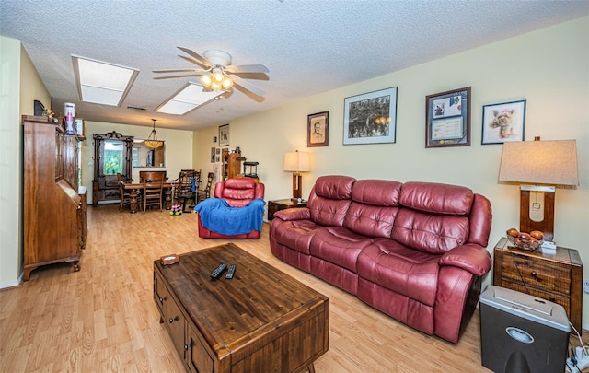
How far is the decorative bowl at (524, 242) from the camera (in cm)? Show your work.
Opposite edges: (507, 238), (541, 243)
True span ≈ 26.5 cm
Span in the image = √((541 - 507)² + (243 - 238)²) = 34 px
Focal length ≈ 250 px
Distance from the camera = focal length × true span / span in the image = 250 × 26.5 / 34 = 194.9 cm
